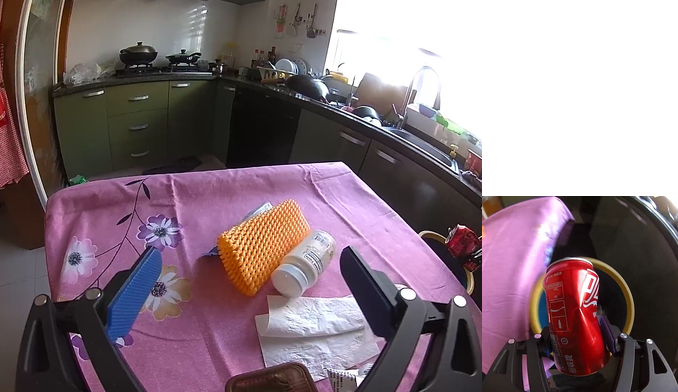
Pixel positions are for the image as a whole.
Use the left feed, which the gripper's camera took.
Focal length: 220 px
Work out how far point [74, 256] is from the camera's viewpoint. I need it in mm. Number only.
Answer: 206
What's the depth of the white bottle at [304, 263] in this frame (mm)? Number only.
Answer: 205
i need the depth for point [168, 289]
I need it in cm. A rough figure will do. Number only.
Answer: 21
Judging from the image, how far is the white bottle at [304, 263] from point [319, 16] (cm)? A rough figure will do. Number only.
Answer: 181
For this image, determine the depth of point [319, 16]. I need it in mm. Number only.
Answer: 1157
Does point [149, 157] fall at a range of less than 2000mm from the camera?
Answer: yes
